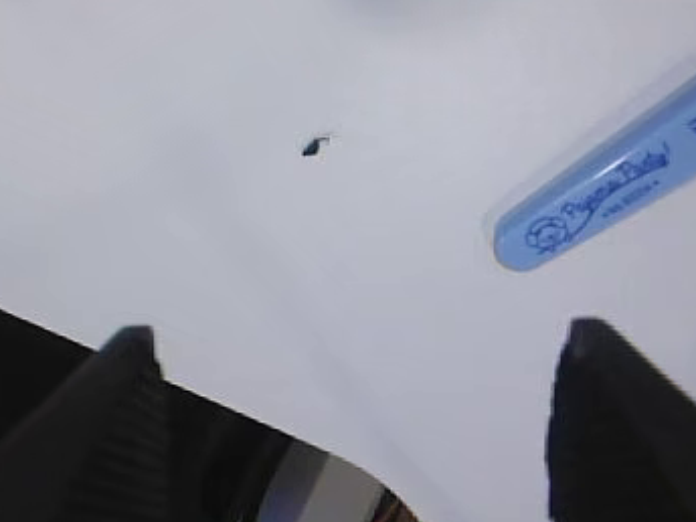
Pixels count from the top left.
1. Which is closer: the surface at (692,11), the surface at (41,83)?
The surface at (692,11).
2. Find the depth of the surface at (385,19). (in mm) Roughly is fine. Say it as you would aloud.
Two hundred thirty-five millimetres.
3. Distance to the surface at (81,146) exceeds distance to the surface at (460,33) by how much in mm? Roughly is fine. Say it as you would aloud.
Thirty-seven millimetres.
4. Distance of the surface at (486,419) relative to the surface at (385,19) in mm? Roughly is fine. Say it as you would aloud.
One hundred seventeen millimetres.
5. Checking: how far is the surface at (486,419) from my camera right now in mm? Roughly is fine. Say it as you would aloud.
Two hundred eighty-five millimetres.
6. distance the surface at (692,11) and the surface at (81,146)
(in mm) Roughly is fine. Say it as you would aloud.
One hundred sixty-one millimetres.
